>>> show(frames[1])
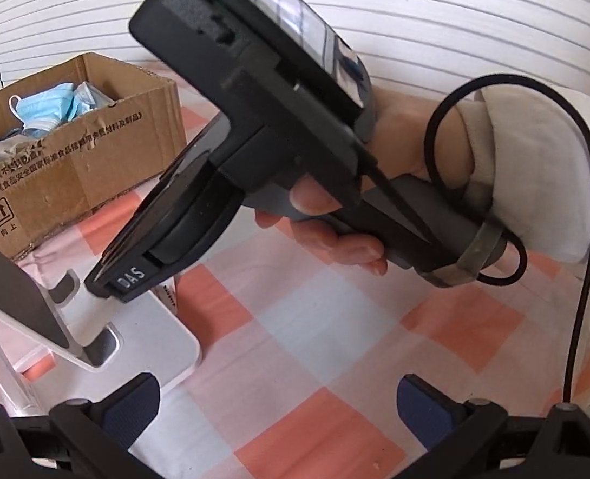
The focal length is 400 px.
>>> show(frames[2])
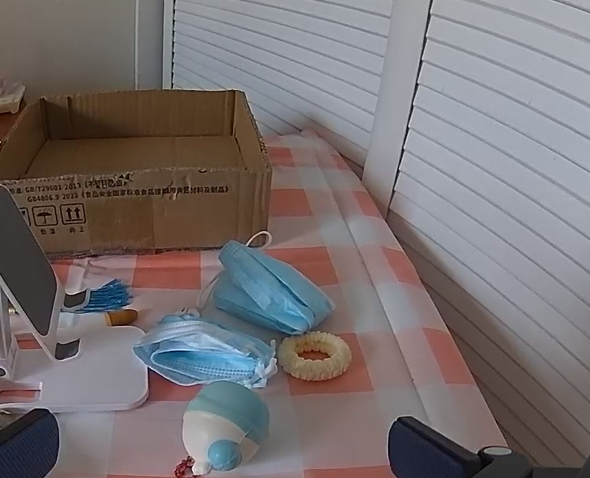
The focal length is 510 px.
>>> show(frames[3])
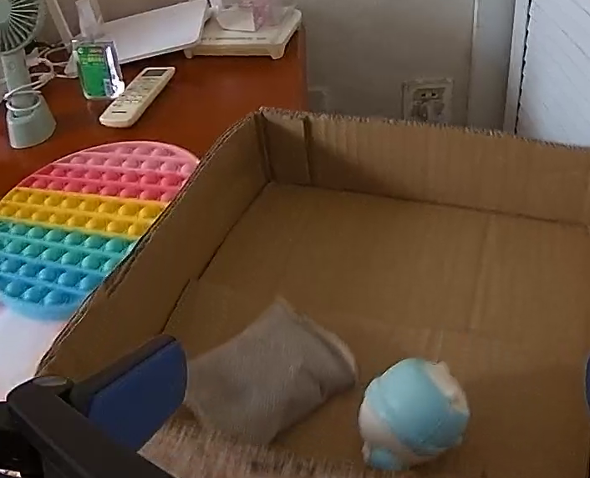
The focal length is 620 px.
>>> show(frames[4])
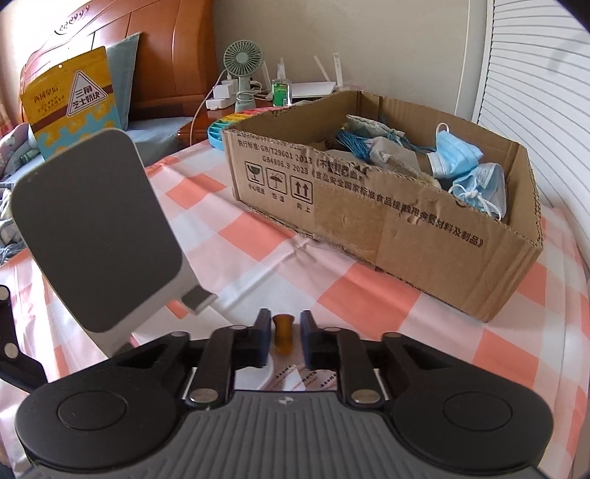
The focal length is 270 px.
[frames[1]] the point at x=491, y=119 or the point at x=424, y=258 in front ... The point at x=491, y=119
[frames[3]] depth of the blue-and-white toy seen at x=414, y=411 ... 24.6 centimetres
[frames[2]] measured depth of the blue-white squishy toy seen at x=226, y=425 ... 24.8 centimetres
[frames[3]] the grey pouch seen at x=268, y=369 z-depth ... 30.2 centimetres
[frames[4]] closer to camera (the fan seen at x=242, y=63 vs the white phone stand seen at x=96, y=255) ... The white phone stand
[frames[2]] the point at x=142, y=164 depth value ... 55.5 centimetres
